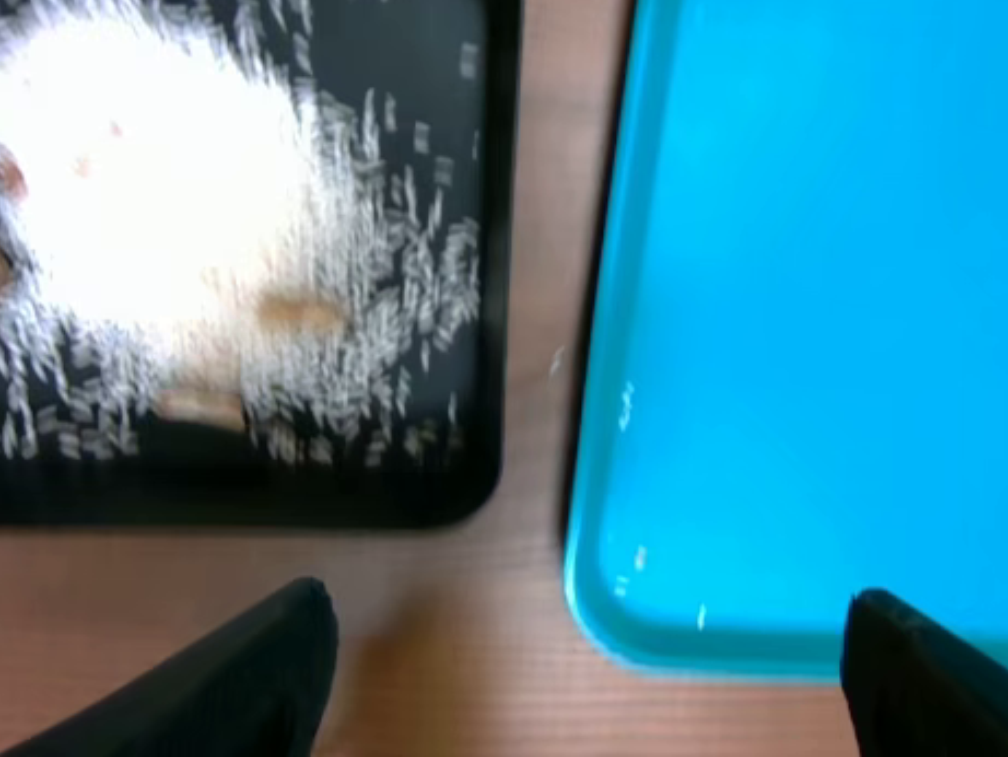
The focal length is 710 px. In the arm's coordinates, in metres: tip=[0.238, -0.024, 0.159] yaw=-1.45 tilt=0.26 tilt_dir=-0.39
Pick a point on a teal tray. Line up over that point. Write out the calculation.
Teal tray: pixel (936, 375)
Spot straight below the gripper: (529, 353)
Offset right in the picture: about 0.159 m
Offset up in the picture: about -0.011 m
Picture right, in the arm's axes = (cos(yaw), sin(yaw)) = (cos(-1.45), sin(-1.45)) = (0.121, -0.993)
Picture up, in the arm's axes = (-sin(yaw), cos(yaw)) = (0.993, 0.121)
Move = offset right * picture right + offset up * picture up = 0.159 * (0.121, -0.993) + (-0.011) * (0.993, 0.121) = (0.008, -0.159) m
New position = tip + move = (0.238, -0.024) + (0.008, -0.159) = (0.246, -0.183) m
Distance to move = sqrt(0.008^2 + (-0.159)^2) = 0.159 m
Lined up before moving (within 0.02 m)? 0.159 >= 0.02, so no
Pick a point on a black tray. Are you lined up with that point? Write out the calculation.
Black tray: pixel (388, 42)
Spot straight below the gripper: (529, 353)
Offset right in the picture: about -0.044 m
Offset up in the picture: about 0.103 m
Picture right, in the arm's axes = (cos(yaw), sin(yaw)) = (cos(-1.45), sin(-1.45)) = (0.121, -0.993)
Picture up, in the arm's axes = (-sin(yaw), cos(yaw)) = (0.993, 0.121)
Move = offset right * picture right + offset up * picture up = -0.044 * (0.121, -0.993) + 0.103 * (0.993, 0.121) = (0.097, 0.056) m
New position = tip + move = (0.238, -0.024) + (0.097, 0.056) = (0.335, 0.032) m
Distance to move = sqrt(0.097^2 + 0.056^2) = 0.112 m
Lined up (within 0.02 m)? 0.112 >= 0.02, so no
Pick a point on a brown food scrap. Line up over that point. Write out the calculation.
Brown food scrap: pixel (184, 405)
Spot straight below the gripper: (529, 353)
Offset right in the picture: about -0.119 m
Offset up in the picture: about -0.015 m
Picture right, in the arm's axes = (cos(yaw), sin(yaw)) = (cos(-1.45), sin(-1.45)) = (0.121, -0.993)
Picture up, in the arm's axes = (-sin(yaw), cos(yaw)) = (0.993, 0.121)
Move = offset right * picture right + offset up * picture up = -0.119 * (0.121, -0.993) + (-0.015) * (0.993, 0.121) = (-0.029, 0.116) m
New position = tip + move = (0.238, -0.024) + (-0.029, 0.116) = (0.209, 0.092) m
Distance to move = sqrt((-0.029)^2 + 0.116^2) = 0.120 m
Lined up before moving (within 0.02 m)? 0.120 >= 0.02, so no
